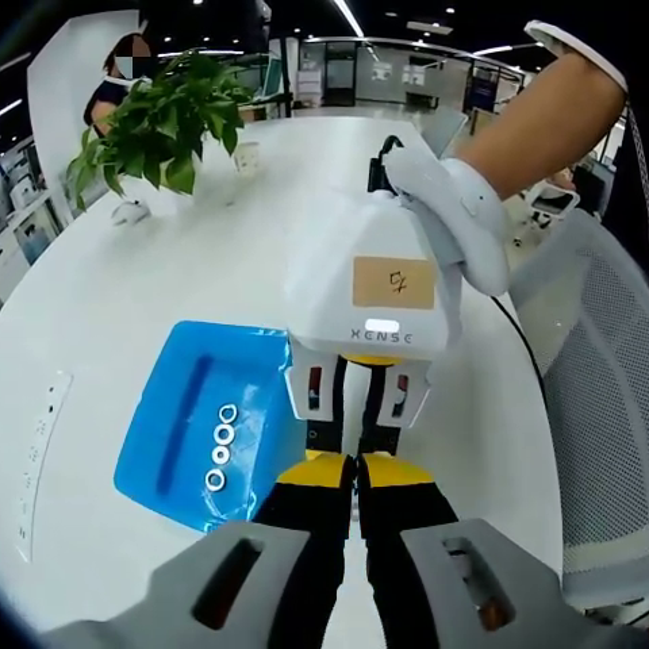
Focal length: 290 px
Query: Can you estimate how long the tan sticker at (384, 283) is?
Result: 1.0 inches
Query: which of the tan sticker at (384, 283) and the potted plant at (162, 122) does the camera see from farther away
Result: the potted plant
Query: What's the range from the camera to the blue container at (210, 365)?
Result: 10.3 inches
